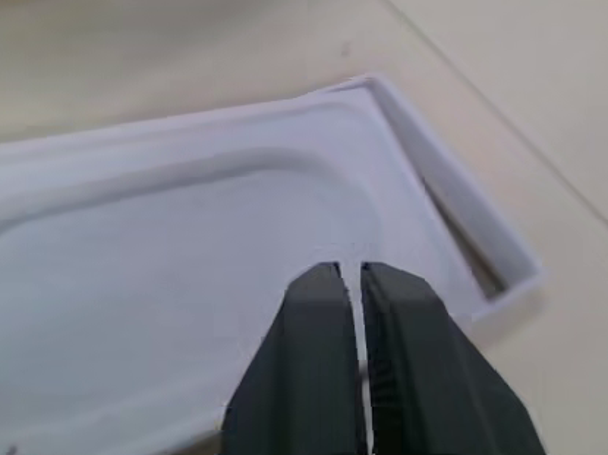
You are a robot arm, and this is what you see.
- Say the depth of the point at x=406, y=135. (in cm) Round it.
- The camera is 21 cm from the point at x=406, y=135.
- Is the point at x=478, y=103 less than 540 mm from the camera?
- yes
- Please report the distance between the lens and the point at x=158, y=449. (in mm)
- The depth is 118 mm.
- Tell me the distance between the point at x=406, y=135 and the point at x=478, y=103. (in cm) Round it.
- I'd say 5 cm.
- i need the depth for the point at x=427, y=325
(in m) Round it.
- I'd estimate 0.07 m.
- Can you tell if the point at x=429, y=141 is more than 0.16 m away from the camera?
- yes
